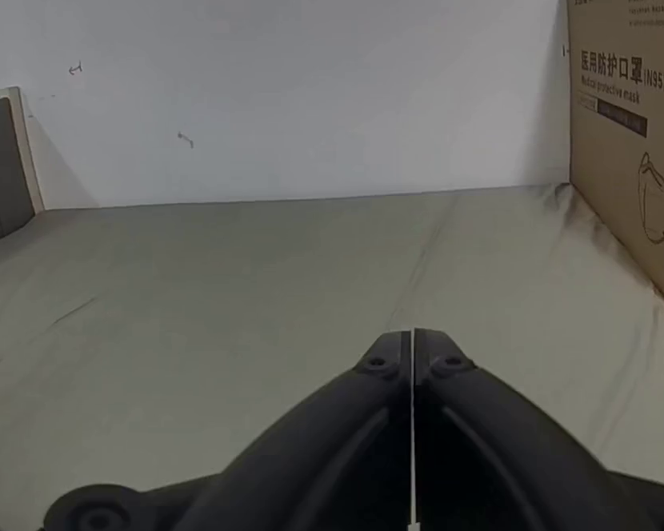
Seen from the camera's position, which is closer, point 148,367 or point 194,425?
point 194,425

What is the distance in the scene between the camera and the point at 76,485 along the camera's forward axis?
0.379 metres

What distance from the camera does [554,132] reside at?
918 millimetres

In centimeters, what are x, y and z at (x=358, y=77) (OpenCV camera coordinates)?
(5.3, -41.3, 94.5)

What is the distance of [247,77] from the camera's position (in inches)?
39.00

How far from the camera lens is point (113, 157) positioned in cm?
116.0

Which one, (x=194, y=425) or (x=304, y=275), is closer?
(x=194, y=425)

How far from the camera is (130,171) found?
116.8 cm

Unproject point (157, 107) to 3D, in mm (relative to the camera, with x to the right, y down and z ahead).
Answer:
(-459, -376, 1068)

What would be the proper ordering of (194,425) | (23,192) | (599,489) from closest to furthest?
(599,489) < (194,425) < (23,192)

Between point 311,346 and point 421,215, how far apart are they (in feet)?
1.437

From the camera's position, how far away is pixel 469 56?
34.47 inches

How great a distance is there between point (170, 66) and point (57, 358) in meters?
0.756

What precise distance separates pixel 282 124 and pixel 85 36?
62.1cm

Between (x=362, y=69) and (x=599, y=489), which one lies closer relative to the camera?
(x=599, y=489)

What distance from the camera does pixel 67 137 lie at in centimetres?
116.5

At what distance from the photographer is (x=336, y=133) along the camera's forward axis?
3.328ft

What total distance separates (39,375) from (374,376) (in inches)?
24.10

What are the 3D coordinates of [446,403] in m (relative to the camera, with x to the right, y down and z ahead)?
(0.021, 0.027, 0.084)

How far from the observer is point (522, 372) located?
454 mm

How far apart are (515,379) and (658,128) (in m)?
0.388

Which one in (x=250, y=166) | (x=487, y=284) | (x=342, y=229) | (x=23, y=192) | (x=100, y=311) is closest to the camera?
(x=487, y=284)

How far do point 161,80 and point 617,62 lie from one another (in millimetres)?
1020
